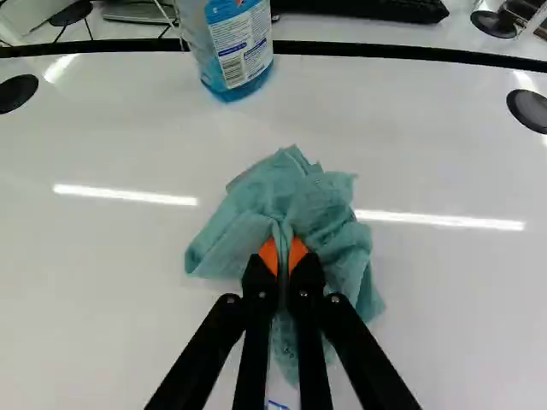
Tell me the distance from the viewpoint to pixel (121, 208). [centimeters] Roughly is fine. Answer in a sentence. Relative to the camera, pixel (121, 208) sits at a depth of 24 centimeters.
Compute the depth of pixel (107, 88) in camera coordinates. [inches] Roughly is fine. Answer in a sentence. Relative to the camera, pixel (107, 88) sits at a depth of 12 inches.
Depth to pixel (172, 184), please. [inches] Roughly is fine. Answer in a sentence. Pixel (172, 184) sits 10 inches from the camera.
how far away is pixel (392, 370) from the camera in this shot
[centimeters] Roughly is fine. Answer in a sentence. The camera is separated from pixel (392, 370) by 9 centimeters.
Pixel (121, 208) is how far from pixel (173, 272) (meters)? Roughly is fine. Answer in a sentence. Measured point to point, pixel (173, 272) and pixel (121, 208) are 0.10 meters apart.
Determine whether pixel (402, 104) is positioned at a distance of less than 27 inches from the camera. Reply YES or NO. YES
